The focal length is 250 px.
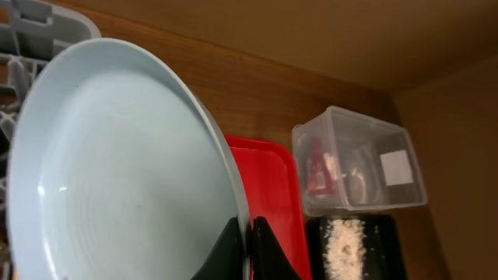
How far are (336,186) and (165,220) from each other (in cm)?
34.0

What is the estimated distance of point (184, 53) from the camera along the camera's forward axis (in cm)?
42.8

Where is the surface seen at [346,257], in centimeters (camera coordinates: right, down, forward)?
(19.3, 23.2, 49.7)

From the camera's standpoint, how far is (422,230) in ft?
2.356

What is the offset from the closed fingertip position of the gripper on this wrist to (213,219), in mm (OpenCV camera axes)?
(-13, -3, 3)

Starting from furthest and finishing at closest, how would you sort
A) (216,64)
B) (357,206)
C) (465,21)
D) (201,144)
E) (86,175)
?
(465,21) > (216,64) > (357,206) > (86,175) > (201,144)

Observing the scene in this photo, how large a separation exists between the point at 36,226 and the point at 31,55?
254 millimetres

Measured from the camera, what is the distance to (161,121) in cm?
10.9

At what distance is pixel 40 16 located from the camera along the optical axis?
23.2cm

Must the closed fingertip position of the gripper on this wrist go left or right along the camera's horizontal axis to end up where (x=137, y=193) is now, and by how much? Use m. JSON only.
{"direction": "left", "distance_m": 0.051}

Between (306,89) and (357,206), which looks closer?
(357,206)

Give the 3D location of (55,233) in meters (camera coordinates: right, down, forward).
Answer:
(-0.099, 0.047, 0.127)

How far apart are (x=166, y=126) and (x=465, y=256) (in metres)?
0.937

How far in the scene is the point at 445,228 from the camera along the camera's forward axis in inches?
29.25

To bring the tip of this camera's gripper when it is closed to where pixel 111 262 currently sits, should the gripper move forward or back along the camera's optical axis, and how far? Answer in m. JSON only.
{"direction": "forward", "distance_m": 0.024}

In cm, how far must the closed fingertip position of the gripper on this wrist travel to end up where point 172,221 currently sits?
3.4

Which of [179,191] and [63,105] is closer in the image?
[179,191]

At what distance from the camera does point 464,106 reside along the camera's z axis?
719mm

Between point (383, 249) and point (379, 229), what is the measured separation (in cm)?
4.4

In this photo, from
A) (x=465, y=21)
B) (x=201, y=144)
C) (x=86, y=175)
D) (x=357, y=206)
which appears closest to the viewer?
(x=201, y=144)

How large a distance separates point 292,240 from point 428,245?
1.729ft

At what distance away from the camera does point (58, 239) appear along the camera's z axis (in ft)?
0.416

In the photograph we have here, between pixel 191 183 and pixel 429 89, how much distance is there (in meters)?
0.929

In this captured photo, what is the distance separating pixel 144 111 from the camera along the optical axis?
0.114 m

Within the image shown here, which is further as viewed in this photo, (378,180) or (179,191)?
(378,180)

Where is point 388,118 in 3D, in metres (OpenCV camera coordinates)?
(0.452, -0.074, 0.815)

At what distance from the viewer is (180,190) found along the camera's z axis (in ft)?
0.344
